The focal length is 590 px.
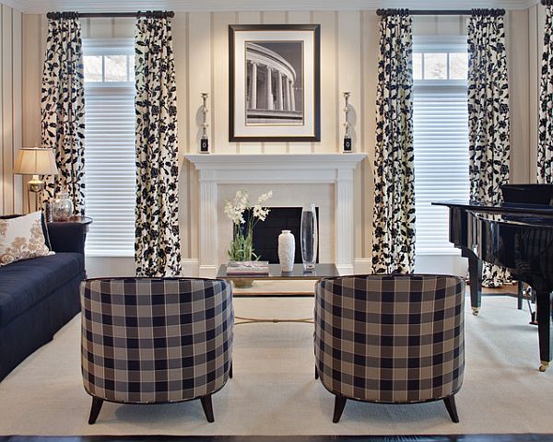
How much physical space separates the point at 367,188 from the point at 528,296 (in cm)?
203

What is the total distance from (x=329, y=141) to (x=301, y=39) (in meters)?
1.15

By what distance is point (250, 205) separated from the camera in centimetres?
642

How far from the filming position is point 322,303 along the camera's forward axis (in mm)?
2852

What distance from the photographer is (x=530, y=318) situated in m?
4.82

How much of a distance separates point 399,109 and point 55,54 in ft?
12.3

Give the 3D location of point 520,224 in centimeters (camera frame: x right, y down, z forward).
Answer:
(141, 2, 341)

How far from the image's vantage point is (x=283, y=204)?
6.51 meters

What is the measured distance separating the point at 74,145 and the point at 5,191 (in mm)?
866

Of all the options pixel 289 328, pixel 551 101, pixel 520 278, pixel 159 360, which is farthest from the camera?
pixel 551 101

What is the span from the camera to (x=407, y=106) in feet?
20.7

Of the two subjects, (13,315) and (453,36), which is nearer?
(13,315)

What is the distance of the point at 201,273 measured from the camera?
6.48 meters

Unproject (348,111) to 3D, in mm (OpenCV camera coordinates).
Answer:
(790, -1192, 6410)

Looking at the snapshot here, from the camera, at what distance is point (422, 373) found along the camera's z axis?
2713mm

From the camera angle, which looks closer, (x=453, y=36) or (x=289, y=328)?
(x=289, y=328)

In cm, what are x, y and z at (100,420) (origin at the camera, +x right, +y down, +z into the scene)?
(-87, 98, 290)

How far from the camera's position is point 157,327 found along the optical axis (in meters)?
2.71

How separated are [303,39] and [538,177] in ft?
9.38

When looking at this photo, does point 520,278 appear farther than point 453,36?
No

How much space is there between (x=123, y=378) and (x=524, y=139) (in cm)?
526

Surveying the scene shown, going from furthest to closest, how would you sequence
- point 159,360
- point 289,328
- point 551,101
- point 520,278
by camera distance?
point 551,101 > point 289,328 > point 520,278 > point 159,360

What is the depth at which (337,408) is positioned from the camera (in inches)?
112
